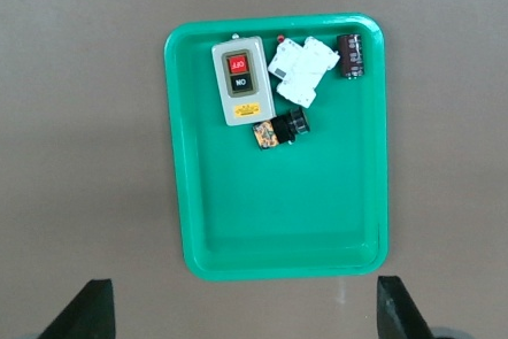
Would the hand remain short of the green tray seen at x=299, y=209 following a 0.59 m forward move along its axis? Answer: No
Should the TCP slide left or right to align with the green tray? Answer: Right
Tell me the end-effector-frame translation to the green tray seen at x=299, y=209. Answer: 0.041 m to the right / 0.098 m down / 0.422 m forward
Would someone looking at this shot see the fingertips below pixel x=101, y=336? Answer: No
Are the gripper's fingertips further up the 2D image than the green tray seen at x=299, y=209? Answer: No
